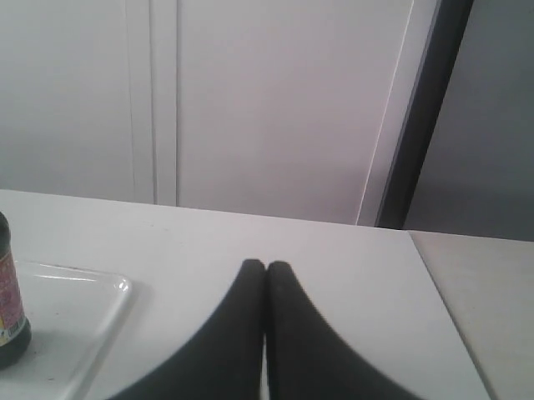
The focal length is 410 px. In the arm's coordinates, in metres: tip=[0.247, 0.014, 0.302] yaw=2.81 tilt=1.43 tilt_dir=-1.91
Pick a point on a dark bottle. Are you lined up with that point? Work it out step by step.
Dark bottle: at (15, 329)
Where the gripper would land, going straight down: below the picture
Error right in the picture ≈ -0.239 m
Error up in the picture ≈ 0.212 m
Picture right, in the arm's axes = (cos(yaw), sin(yaw)) = (cos(2.81), sin(2.81)) = (-0.946, 0.326)
Picture up, in the arm's axes = (-sin(yaw), cos(yaw)) = (-0.326, -0.946)
Move = error right × picture right + error up × picture up = -0.239 × (-0.946, 0.326) + 0.212 × (-0.326, -0.946) = (0.157, -0.278) m
New position = tip + move = (0.247, 0.014) + (0.157, -0.278) = (0.404, -0.264) m
Distance to move = √(0.157² + (-0.278)²) = 0.319 m
Lined up (within 0.02 m)? 0.319 ≥ 0.02, so no
